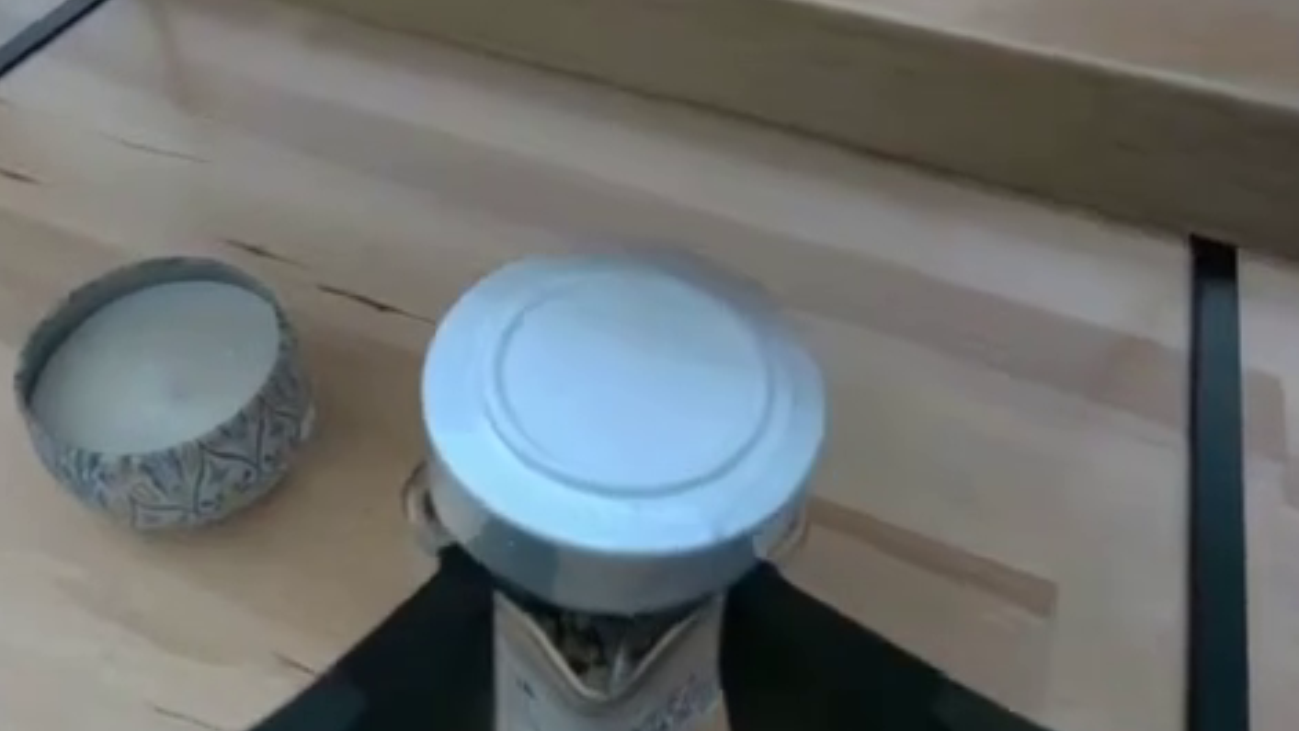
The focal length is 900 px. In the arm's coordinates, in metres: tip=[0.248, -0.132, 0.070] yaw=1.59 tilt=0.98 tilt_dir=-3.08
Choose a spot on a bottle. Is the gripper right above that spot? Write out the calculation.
Bottle: at (613, 495)
Going straight down, the gripper lands at: (614, 592)
Error right in the picture ≈ -0.001 m
Error up in the picture ≈ -0.002 m
Picture right, in the arm's axes = (cos(yaw), sin(yaw)) = (cos(1.59), sin(1.59)) = (-0.019, 1.000)
Picture up, in the arm's axes = (-sin(yaw), cos(yaw)) = (-1.000, -0.019)
Move = error right × picture right + error up × picture up = -0.001 × (-0.019, 1.000) + (-0.002) × (-1.000, -0.019) = (0.002, -0.001) m
Target = tip + move = (0.248, -0.132) + (0.002, -0.001) = (0.250, -0.133) m
Length of the move = √(0.002² + (-0.001)²) = 0.002 m
Lined up (within 0.02 m)? 0.002 < 0.02, so yes
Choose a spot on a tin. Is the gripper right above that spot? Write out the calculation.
Tin: at (161, 387)
Going straight down, the gripper lands at: (614, 592)
Error right in the picture ≈ -0.094 m
Error up in the picture ≈ 0.073 m
Picture right, in the arm's axes = (cos(yaw), sin(yaw)) = (cos(1.59), sin(1.59)) = (-0.019, 1.000)
Picture up, in the arm's axes = (-sin(yaw), cos(yaw)) = (-1.000, -0.019)
Move = error right × picture right + error up × picture up = -0.094 × (-0.019, 1.000) + 0.073 × (-1.000, -0.019) = (-0.071, -0.095) m
Target = tip + move = (0.248, -0.132) + (-0.071, -0.095) = (0.177, -0.227) m
Length of the move = √((-0.071)² + (-0.095)²) = 0.119 m
Lined up (within 0.02 m)? 0.119 ≥ 0.02, so no
